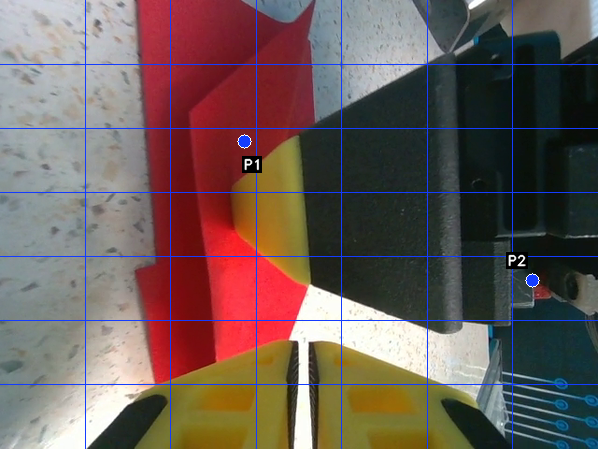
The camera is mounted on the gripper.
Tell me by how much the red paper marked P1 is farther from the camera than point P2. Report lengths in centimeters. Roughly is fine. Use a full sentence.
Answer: From the viewpoint, the red paper marked P1 is farther than point P2 by approximately 4 cm.
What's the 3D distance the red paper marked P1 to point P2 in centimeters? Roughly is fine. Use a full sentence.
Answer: The segment joining the red paper marked P1 and point P2 has a length of 11 cm.
